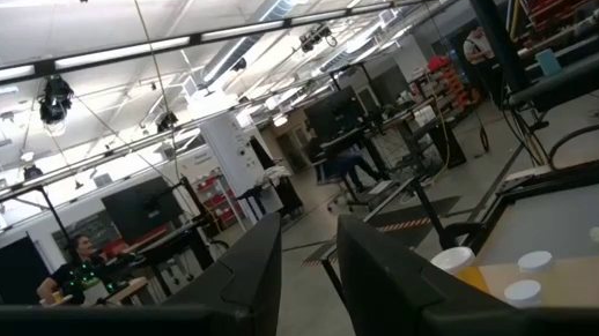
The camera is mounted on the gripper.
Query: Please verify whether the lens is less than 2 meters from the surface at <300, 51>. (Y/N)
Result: N.
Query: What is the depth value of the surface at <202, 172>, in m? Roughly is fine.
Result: ~4.3 meters.
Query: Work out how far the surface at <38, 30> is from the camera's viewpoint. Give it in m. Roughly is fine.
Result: ~2.5 meters.
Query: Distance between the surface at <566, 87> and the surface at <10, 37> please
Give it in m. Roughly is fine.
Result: ~3.1 meters.
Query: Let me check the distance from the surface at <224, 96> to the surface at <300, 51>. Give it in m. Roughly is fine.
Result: ~1.0 meters.
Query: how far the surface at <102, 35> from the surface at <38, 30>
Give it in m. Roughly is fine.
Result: ~0.5 meters.
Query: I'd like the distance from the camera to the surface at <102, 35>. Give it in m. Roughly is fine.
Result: ~2.9 meters.
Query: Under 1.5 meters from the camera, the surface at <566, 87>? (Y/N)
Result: Y.
